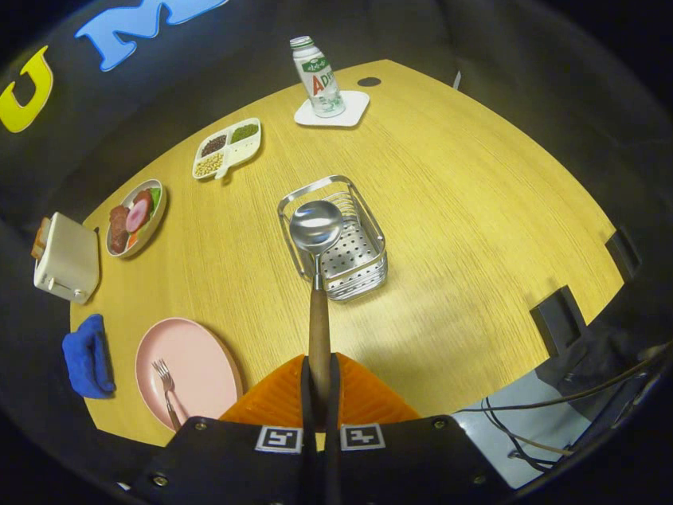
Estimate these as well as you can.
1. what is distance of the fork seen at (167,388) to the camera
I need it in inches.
It's roughly 10.2 inches from the lens.
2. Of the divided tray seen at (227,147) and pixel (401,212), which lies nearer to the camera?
The closer one is pixel (401,212).
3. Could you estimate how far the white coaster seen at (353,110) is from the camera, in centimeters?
Its depth is about 44.0 centimeters.
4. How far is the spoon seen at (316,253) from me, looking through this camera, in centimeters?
It's roughly 18.8 centimeters from the lens.
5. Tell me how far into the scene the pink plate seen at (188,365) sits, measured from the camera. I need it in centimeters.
It's roughly 27.4 centimeters from the lens.
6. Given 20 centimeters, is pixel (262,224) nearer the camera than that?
No
